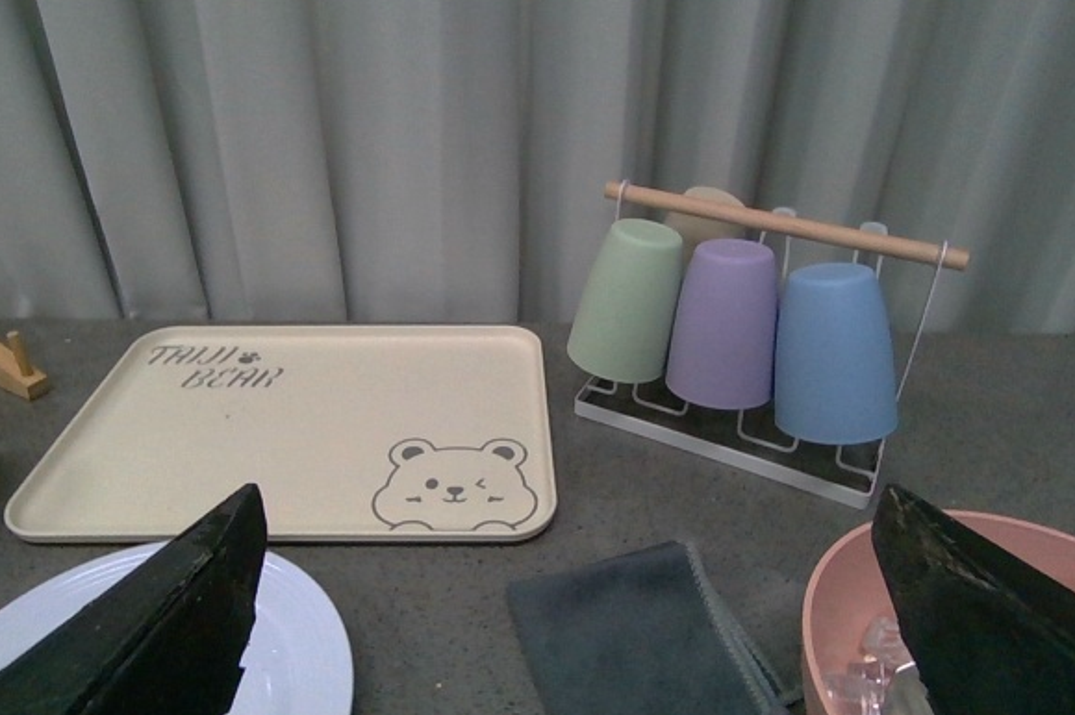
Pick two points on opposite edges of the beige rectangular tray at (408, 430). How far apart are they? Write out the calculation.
Physical size ≈ 39.7 cm
Edge pixels: (62, 434), (549, 434)
Apparent size = 549 − 62 = 487 px
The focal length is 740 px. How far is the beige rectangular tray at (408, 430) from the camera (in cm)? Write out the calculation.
Depth = focal length × physical size / apparent size = 740 × 39.7 / 487 = 60.3 cm
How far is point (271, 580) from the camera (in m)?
0.432
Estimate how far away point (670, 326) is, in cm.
55.7
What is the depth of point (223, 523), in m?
0.088
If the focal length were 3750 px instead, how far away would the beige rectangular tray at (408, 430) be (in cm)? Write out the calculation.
Depth = focal length × physical size / apparent size = 3750 × 39.7 / 487 = 305.7 cm
